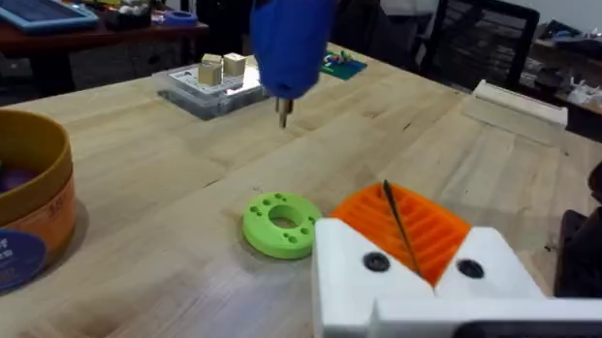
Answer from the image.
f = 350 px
How far from the camera would you say the point at x=132, y=300 is?

295 millimeters

How far is it from the green disc at x=281, y=224 over to the point at x=518, y=312?

318 millimeters

Which is at a greater distance from the camera, the point at x=590, y=279 or the point at x=450, y=63?

The point at x=450, y=63

